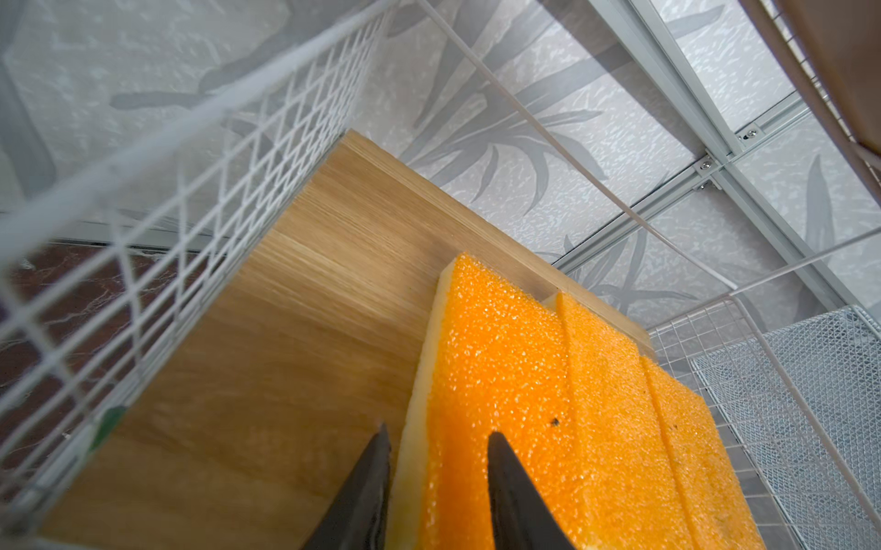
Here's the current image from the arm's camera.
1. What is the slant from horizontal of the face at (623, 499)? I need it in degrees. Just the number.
1
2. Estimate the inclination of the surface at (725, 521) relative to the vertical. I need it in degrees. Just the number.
88
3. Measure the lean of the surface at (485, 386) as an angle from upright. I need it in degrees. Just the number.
88
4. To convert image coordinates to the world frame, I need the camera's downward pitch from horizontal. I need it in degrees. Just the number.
42
